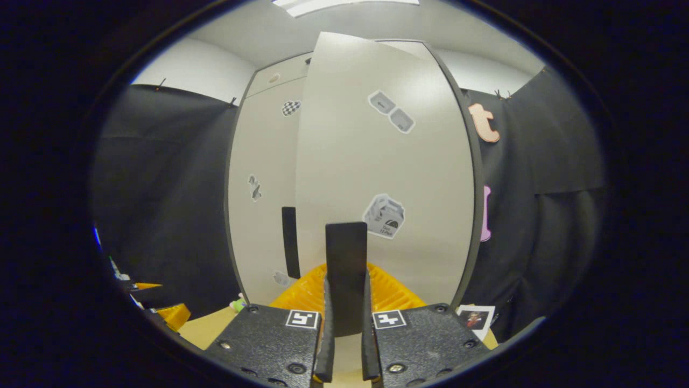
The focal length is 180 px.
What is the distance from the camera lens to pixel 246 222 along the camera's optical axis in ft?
1.086

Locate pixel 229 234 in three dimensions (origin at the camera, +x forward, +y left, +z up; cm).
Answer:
(34.6, 28.7, -10.1)

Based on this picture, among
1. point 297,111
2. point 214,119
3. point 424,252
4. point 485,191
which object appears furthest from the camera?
point 214,119

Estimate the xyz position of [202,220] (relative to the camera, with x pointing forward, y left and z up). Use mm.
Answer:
(782, 884, -155)

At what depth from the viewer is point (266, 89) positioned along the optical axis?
0.330m

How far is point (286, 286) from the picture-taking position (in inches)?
12.18

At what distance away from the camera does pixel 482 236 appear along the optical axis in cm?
61.8

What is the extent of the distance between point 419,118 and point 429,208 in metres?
0.124

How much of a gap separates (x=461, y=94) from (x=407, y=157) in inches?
8.52

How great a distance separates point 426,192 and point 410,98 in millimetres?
138

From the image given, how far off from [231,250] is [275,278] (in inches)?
5.79

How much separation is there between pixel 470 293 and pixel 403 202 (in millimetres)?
964

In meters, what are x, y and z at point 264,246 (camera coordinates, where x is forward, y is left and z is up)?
(0.319, 0.171, -0.112)

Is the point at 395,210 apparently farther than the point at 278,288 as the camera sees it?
No

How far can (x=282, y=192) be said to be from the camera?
304 millimetres

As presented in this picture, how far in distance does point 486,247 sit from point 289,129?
96.4cm

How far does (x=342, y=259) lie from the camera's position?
12.0cm

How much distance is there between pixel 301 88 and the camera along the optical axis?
0.302 meters

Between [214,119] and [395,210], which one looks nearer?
[395,210]

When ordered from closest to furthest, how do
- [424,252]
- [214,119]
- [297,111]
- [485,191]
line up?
[424,252]
[297,111]
[485,191]
[214,119]

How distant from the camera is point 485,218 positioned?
0.618 metres

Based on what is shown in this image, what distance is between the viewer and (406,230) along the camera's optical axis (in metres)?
0.176

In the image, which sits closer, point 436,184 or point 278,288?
point 436,184
